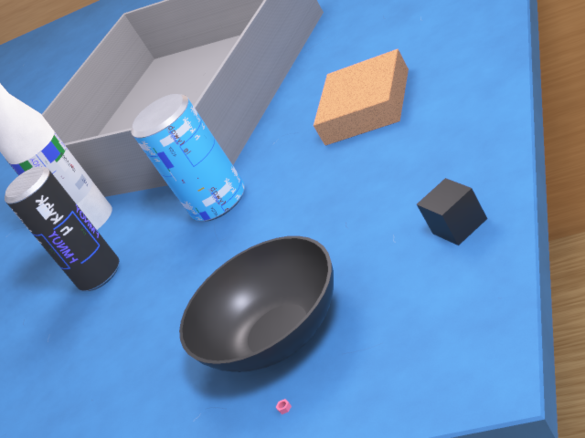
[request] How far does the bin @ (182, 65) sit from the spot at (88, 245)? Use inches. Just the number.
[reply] 17
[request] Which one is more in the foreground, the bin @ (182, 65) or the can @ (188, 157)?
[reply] can
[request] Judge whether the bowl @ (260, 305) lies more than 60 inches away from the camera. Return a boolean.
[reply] False
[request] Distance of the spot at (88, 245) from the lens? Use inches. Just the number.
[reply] 41
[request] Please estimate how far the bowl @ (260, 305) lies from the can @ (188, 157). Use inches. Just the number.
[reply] 8
